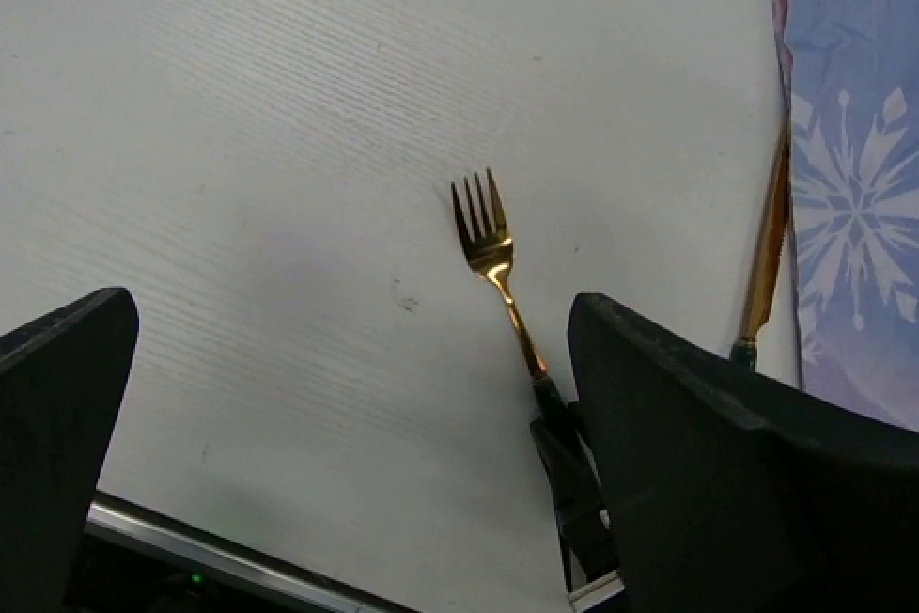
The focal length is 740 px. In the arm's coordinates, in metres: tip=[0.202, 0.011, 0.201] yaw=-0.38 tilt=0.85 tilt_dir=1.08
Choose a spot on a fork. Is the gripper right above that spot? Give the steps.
Fork: pixel (485, 235)
Spot straight below the gripper: (315, 238)
Gap right in the picture ≈ 0.079 m
Gap up in the picture ≈ 0.001 m
Picture right, in the arm's axes = (cos(yaw), sin(yaw)) = (cos(-0.38), sin(-0.38)) = (0.929, -0.371)
Picture up, in the arm's axes = (-sin(yaw), cos(yaw)) = (0.371, 0.929)
Move = gap right × picture right + gap up × picture up = 0.079 × (0.929, -0.371) + 0.001 × (0.371, 0.929) = (0.074, -0.028) m
New position = tip + move = (0.202, 0.011) + (0.074, -0.028) = (0.276, -0.017) m
Distance to move = √(0.074² + (-0.028)²) = 0.079 m
Lined up (within 0.02 m)? 0.079 ≥ 0.02, so no
